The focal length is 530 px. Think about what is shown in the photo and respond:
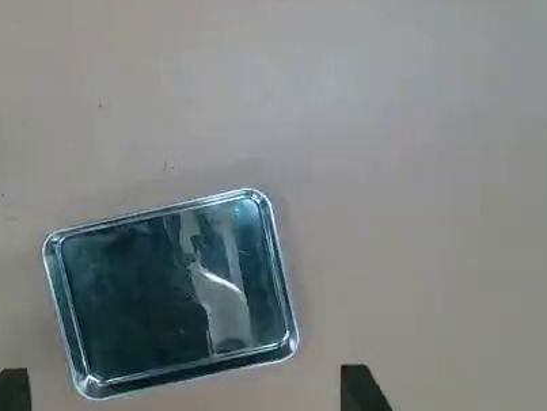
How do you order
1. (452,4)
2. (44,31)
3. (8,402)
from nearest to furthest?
(8,402) → (44,31) → (452,4)

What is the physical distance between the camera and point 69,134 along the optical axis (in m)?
0.582

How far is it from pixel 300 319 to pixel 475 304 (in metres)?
0.206

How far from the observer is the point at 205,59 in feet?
1.931

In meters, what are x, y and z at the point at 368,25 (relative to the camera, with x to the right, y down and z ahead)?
(0.107, -0.206, 0.602)

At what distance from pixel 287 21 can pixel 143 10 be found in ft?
0.538

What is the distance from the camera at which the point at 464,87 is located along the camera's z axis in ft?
2.033

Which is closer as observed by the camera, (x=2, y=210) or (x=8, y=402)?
(x=8, y=402)

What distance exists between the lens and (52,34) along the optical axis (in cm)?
56.9

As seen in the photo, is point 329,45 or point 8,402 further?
point 329,45

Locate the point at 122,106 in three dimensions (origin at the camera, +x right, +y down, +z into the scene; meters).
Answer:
(-0.173, -0.114, 0.585)

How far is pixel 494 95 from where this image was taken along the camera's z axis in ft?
2.046

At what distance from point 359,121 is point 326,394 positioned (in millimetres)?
323

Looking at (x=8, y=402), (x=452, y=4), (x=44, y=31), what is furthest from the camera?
(x=452, y=4)

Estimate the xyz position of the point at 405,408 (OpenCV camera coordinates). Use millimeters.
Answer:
(154, 241, 649)

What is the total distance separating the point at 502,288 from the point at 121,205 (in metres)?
0.456

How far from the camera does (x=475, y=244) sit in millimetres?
639

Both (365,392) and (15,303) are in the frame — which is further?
(15,303)

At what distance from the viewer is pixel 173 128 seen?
593 millimetres

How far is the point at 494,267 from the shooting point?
0.643 m

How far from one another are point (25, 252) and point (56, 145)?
13.1 centimetres

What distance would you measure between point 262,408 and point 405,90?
1.340 ft

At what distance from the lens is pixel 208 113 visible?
0.595 metres
